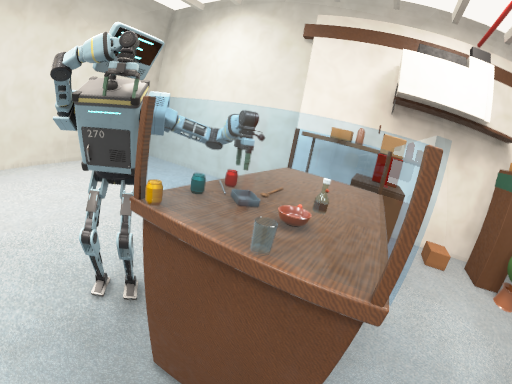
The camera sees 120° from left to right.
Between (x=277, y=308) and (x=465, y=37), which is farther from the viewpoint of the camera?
(x=465, y=37)

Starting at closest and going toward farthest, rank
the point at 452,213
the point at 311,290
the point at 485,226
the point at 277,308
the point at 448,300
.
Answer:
the point at 311,290
the point at 277,308
the point at 448,300
the point at 485,226
the point at 452,213

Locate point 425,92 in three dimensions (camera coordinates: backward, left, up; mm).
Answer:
(-2324, -2092, 1228)

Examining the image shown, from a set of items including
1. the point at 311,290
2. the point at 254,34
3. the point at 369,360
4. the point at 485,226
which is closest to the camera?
the point at 311,290

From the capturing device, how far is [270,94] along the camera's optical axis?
4.04 metres

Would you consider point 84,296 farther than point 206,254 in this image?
Yes

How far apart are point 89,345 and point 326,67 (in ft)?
13.83

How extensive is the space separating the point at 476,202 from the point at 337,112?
2.60 metres

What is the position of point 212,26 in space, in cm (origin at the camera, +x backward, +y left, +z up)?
(-435.9, 93.8, 356.9)

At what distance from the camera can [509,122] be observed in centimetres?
209.8

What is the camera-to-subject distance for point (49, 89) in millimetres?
3062

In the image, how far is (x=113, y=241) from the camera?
189.7 cm

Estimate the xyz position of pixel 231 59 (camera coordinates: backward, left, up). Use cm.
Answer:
(-428.3, 48.1, 260.0)

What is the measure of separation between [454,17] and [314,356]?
443.0cm

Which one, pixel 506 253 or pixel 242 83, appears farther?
pixel 242 83

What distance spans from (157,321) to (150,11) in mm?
6202

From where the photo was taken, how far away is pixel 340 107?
3.40 metres

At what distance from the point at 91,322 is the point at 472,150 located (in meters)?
4.56

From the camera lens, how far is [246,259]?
0.52 metres

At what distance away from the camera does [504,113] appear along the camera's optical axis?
212.0 cm

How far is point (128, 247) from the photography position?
1.18 metres

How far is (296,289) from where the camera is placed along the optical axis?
18.47 inches

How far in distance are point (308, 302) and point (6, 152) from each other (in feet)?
16.70
